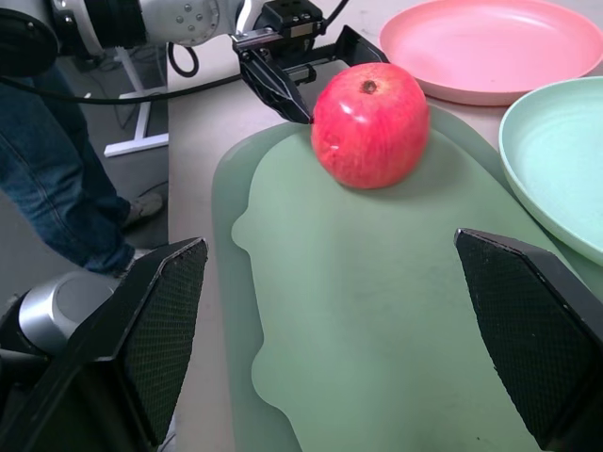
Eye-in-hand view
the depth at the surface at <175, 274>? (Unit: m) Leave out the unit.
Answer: 0.079
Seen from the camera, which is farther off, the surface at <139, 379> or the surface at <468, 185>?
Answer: surface at <468, 185>
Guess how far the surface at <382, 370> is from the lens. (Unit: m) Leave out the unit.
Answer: 0.182
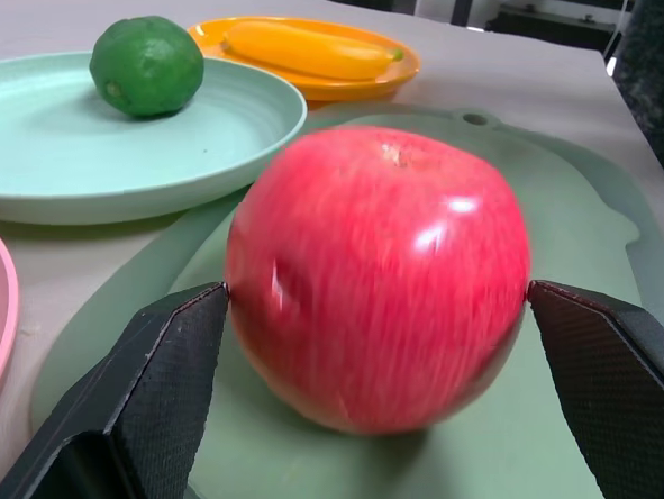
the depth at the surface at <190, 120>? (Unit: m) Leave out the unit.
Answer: 0.263
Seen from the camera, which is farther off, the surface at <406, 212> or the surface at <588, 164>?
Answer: surface at <588, 164>
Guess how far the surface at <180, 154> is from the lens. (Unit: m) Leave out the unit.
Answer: 0.231
